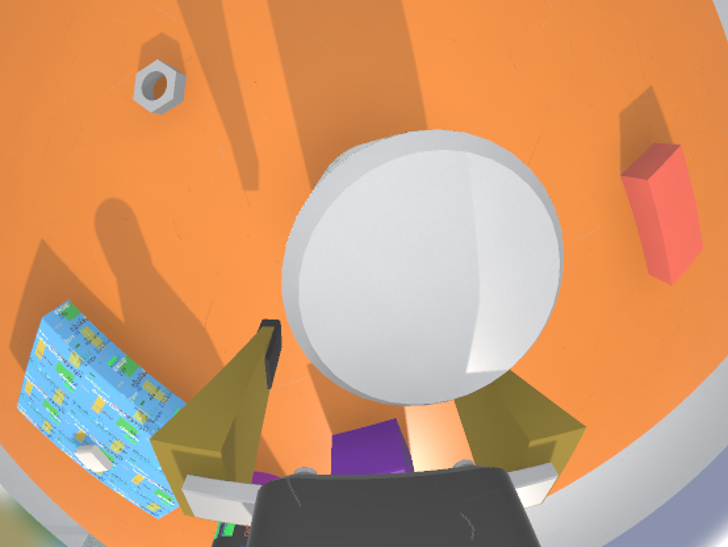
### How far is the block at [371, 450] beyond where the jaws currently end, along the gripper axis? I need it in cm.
1.9

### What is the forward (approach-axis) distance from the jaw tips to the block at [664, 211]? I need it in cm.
1.8

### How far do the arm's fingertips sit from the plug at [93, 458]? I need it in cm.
24.1

